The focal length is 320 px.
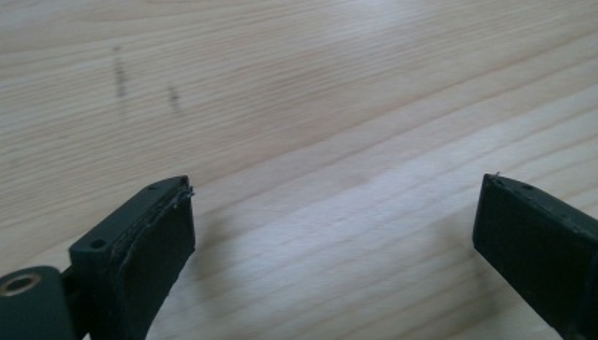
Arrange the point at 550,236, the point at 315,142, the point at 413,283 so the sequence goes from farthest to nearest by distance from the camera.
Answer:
the point at 315,142 > the point at 413,283 > the point at 550,236

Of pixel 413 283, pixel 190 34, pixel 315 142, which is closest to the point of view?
pixel 413 283

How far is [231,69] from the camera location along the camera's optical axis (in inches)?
5.32

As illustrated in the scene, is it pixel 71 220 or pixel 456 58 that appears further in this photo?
pixel 456 58

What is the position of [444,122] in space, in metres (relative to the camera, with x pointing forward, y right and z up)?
(0.121, 0.055, 0.018)

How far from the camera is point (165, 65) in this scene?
137 mm

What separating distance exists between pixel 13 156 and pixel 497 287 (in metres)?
0.176

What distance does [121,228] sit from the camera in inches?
2.47

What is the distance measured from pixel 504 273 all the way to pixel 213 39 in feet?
0.455

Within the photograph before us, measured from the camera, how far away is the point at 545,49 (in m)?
0.134

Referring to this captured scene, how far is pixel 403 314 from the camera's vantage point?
95 mm

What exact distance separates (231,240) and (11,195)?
8.4 centimetres

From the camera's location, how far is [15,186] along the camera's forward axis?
0.381ft

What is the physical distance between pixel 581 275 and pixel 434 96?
0.267ft

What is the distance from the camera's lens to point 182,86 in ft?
0.435

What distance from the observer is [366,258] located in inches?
4.00

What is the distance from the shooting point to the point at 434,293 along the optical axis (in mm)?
97

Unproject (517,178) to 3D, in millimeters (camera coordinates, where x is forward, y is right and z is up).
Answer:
(111, 76, -3)

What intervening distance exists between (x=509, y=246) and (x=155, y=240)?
0.084m

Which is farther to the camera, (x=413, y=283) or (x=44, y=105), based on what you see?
(x=44, y=105)

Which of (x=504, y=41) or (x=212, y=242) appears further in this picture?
(x=504, y=41)

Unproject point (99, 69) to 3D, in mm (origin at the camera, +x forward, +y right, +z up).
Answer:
(138, -87, 43)

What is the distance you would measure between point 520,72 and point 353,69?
0.223 ft
